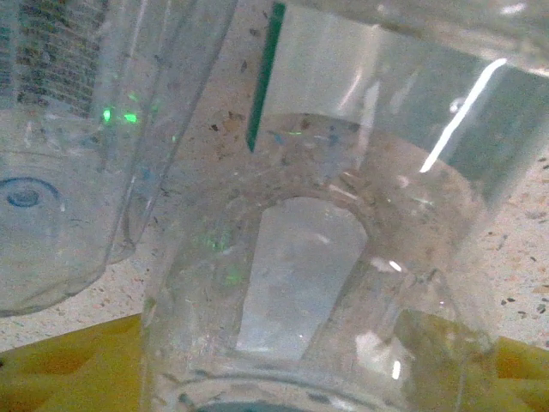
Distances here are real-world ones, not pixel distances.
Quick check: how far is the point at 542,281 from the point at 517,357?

4.4cm

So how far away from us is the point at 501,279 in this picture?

10.0cm

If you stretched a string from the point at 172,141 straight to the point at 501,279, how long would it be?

10.5cm

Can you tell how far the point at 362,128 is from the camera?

7.7cm

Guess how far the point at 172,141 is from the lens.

9.1cm

